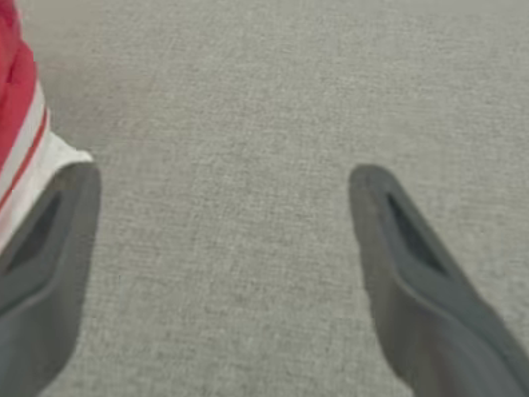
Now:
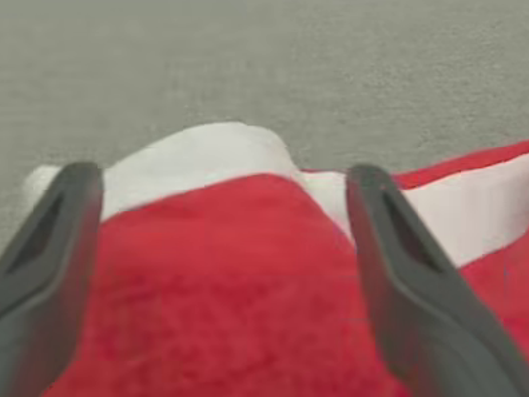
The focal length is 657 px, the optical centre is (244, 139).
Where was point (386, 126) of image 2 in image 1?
out of view
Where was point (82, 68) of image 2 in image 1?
[459, 5]
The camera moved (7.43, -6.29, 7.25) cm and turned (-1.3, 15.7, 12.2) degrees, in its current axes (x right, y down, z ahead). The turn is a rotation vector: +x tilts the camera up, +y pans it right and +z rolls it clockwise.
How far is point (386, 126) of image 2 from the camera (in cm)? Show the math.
In image 1: out of view, so can't triangulate
Depth ≈ 26.5 cm
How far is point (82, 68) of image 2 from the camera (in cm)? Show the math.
In image 1: (459, 5)
Lens distortion: small
With the camera's turn undone = (459, 5) rotated by (1.3, -15.7, -12.2) degrees = (241, -27)
Disparity in x = 241 − 82 = 159 px
Pixels from centre = 241 − 244 = -3 px
Depth = (focal length × move right − pixels from centre × move ahead) ÷ disparity = (657 × 7.43 − (-3) × 7.25) ÷ 159 = (4881.51 − (-21.75)) ÷ 159 = 4903.26 ÷ 159 = 30.8 cm
